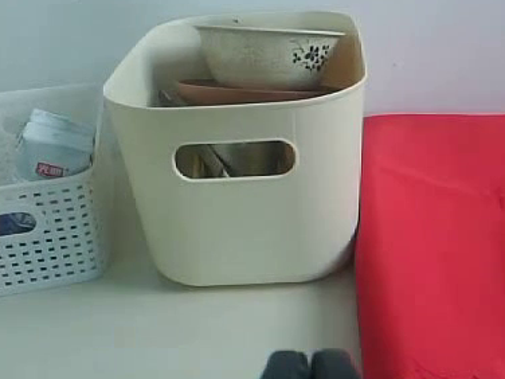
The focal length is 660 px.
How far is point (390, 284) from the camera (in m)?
0.419
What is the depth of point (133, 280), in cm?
50.4
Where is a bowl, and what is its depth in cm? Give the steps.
Location: (246, 58)
Edges: (204, 55), (325, 62)
Size in the image = sqrt((325 - 204)^2 + (62 - 55)^2) = 121 px
Real size ≈ 9.9 cm
Depth = focal length * real size / size in the image = 660 * 9.9 / 121 = 54.0 cm
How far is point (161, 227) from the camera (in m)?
0.459
